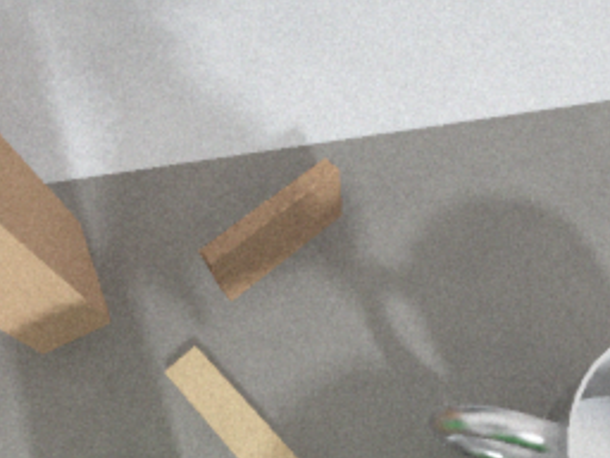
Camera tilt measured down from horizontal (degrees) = 58
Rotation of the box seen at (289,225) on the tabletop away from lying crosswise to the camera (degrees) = 40
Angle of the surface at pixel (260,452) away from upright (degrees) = 90
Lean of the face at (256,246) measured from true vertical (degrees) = 1
